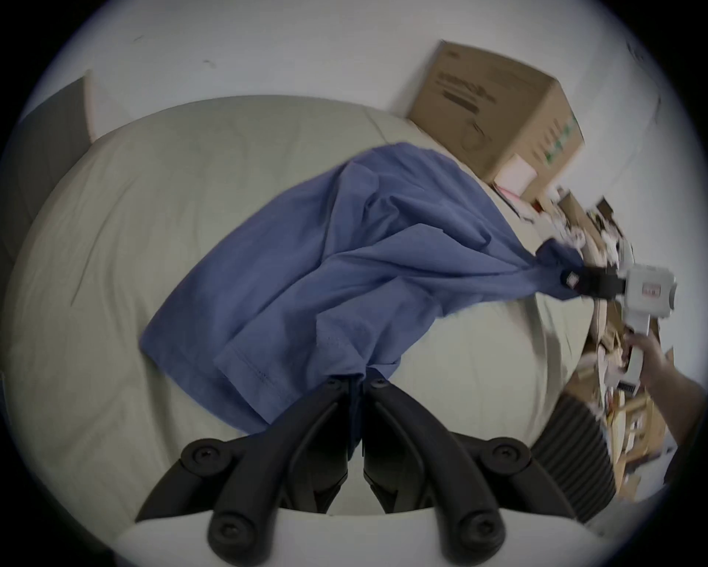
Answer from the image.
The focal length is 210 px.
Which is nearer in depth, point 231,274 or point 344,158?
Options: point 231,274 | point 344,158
point 231,274
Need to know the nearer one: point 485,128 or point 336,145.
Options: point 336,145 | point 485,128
point 336,145
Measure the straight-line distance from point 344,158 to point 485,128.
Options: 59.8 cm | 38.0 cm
59.8 cm
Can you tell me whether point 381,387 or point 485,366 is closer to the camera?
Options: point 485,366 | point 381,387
point 381,387
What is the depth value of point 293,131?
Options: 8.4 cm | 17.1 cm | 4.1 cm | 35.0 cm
35.0 cm
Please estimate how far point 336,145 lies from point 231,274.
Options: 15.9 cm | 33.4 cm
33.4 cm
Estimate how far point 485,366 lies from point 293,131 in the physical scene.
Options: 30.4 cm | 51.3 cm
51.3 cm
